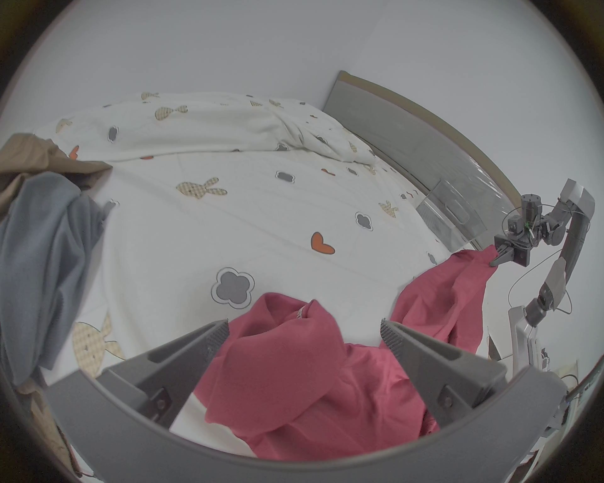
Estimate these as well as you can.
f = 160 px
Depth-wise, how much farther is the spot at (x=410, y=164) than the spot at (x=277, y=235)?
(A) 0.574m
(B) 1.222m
A
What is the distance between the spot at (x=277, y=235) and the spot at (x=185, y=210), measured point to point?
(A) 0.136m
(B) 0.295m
A
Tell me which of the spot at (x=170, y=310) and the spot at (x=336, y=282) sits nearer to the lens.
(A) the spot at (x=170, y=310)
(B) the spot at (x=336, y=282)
A
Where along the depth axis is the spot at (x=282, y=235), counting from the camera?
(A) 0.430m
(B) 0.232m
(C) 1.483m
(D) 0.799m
B
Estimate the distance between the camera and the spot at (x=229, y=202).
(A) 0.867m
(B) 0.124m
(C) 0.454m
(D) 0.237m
D
